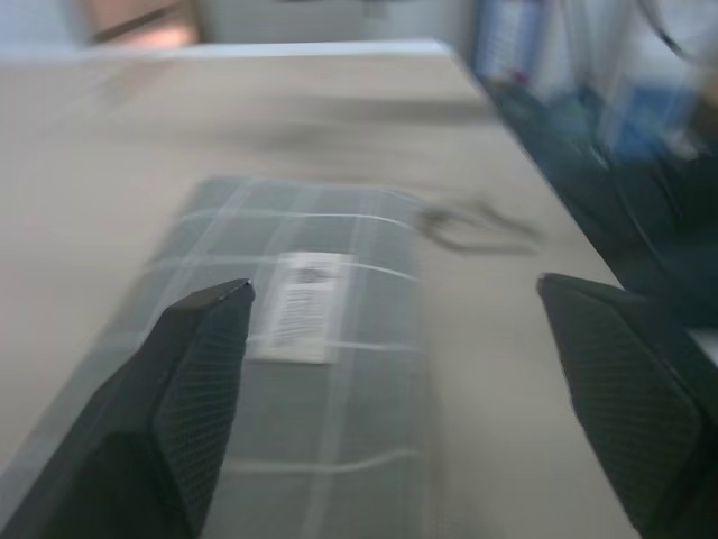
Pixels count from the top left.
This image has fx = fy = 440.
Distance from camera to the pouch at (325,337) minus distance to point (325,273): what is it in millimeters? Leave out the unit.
-27
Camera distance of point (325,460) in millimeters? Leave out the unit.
144
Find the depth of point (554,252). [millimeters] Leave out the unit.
240
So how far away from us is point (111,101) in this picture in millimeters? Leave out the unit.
474
